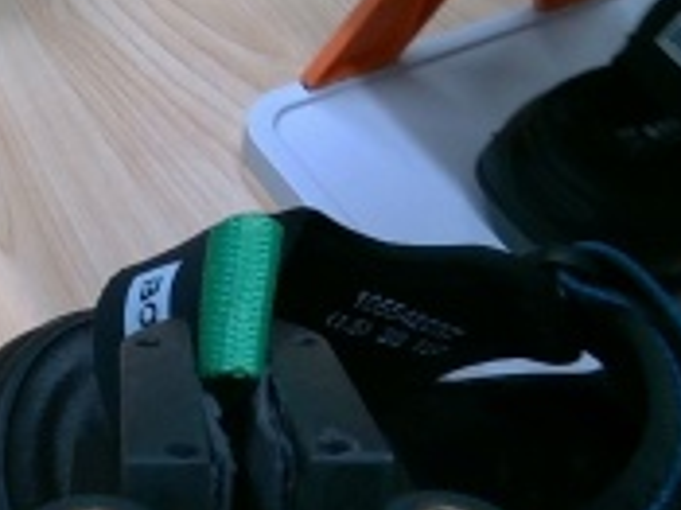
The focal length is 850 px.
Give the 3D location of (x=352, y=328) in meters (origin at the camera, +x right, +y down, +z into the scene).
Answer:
(0.002, 0.014, 0.169)

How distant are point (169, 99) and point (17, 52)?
0.210 feet

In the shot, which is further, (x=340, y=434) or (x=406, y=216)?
(x=406, y=216)

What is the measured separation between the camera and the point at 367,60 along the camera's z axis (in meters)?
0.315

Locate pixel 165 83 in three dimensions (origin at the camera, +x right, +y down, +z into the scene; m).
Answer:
(-0.065, -0.064, 0.315)

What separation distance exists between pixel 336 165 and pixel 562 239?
7.3cm

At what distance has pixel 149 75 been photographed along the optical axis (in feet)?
1.041

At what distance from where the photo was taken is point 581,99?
11.05 inches

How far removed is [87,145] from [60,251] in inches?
1.91

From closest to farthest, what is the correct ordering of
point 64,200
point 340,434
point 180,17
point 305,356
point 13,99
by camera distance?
point 340,434, point 305,356, point 64,200, point 13,99, point 180,17

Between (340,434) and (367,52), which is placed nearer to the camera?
(340,434)

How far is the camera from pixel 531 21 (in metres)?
0.355

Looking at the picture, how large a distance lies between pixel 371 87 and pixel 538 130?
0.225ft

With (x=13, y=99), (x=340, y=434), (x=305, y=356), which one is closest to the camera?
(x=340, y=434)

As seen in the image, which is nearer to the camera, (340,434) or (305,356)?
(340,434)

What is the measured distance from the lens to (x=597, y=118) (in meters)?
0.277

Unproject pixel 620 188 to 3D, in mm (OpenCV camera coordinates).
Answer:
(75, -18, 261)

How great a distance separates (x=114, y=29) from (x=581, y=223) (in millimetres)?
189

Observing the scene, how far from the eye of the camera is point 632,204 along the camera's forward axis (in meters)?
0.259

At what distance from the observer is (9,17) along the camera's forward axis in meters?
0.327

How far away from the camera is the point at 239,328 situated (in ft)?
0.355

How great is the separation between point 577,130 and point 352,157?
0.222ft

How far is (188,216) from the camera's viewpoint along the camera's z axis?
27.6 cm
